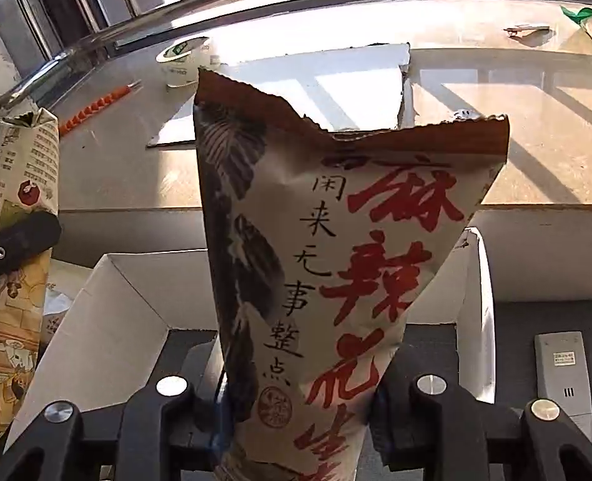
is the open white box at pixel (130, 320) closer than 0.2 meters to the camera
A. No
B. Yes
A. No

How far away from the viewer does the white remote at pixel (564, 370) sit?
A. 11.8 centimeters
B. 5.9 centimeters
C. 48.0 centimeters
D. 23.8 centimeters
D. 23.8 centimeters

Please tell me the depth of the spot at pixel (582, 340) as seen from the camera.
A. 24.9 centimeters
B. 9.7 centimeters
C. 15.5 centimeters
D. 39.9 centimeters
A. 24.9 centimeters

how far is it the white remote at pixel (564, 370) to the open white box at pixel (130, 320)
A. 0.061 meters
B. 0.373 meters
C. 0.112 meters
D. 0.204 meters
B. 0.373 meters

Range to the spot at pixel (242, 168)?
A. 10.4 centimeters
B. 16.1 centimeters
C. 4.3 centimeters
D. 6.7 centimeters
D. 6.7 centimeters

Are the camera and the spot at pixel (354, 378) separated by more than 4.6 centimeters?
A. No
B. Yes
B. Yes

